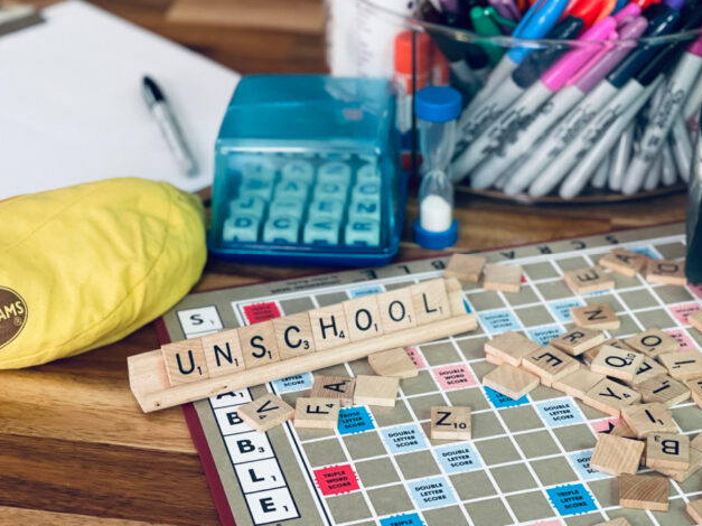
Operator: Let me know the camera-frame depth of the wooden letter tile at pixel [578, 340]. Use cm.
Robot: About 84.6 cm from the camera.
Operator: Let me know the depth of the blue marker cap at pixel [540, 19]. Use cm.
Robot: About 89.5 cm from the camera.
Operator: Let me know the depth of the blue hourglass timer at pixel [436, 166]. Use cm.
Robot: About 93.6 cm from the camera.
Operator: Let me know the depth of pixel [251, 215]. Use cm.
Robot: About 91.1 cm from the camera.
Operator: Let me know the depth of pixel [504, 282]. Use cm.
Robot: About 89.0 cm from the camera.
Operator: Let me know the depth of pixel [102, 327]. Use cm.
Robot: About 83.6 cm from the camera.
